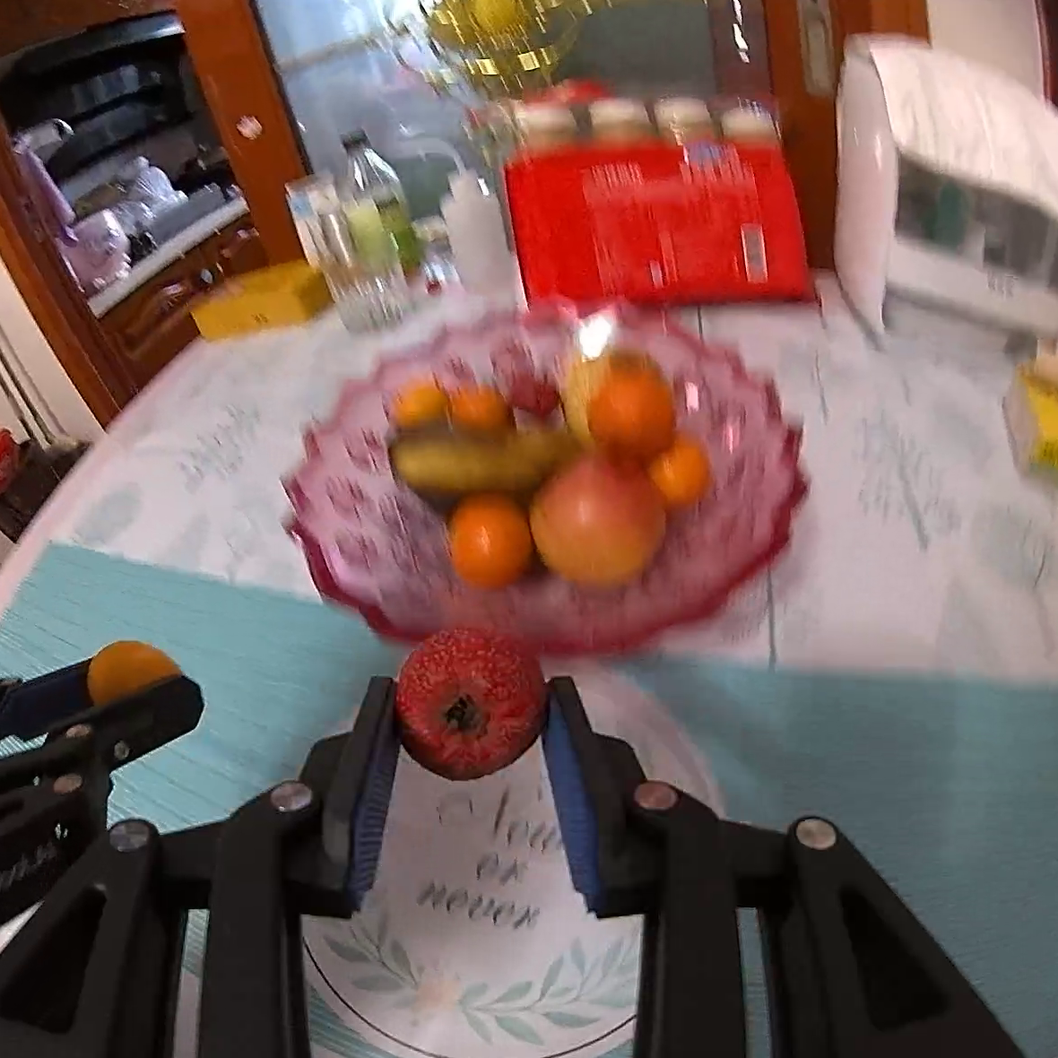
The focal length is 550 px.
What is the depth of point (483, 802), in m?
0.230
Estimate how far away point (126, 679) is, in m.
0.146
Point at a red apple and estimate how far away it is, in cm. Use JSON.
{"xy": [600, 520], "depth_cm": 24.6}
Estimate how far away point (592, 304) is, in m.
0.447
